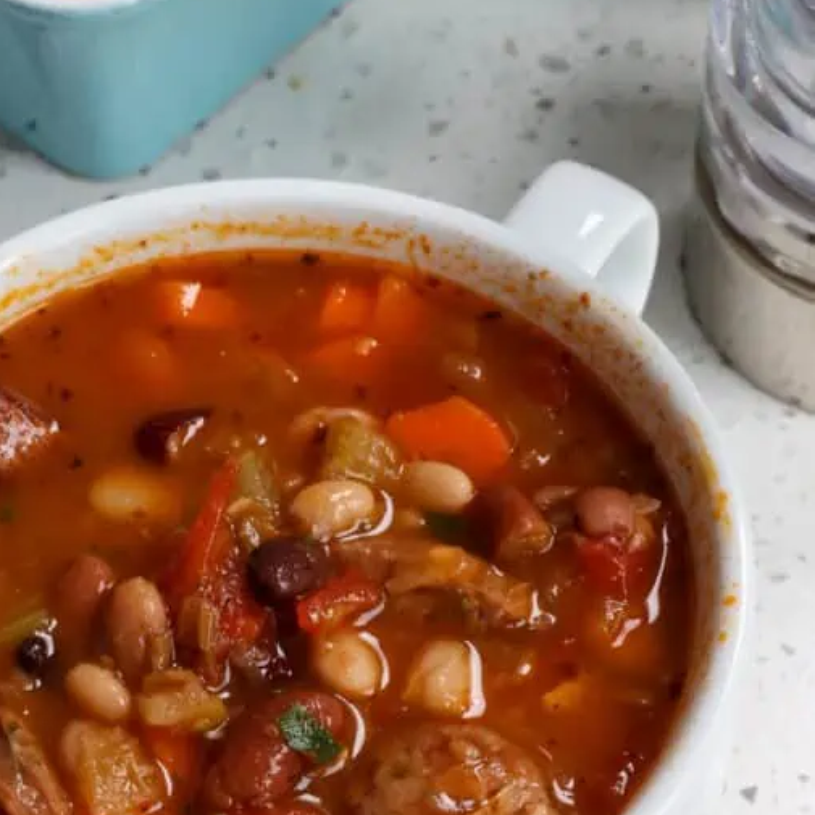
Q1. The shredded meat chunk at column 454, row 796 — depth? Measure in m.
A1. Approx. 0.408 m

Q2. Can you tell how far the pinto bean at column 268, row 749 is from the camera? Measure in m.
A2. Approx. 0.415 m

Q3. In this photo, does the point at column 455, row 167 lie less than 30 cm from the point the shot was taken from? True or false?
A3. False

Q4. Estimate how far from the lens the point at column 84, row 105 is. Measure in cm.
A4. Approx. 54.5 cm

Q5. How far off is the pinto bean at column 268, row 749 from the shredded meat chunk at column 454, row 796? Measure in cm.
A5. Approx. 2.5 cm

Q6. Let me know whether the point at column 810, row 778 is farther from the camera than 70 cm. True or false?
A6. False

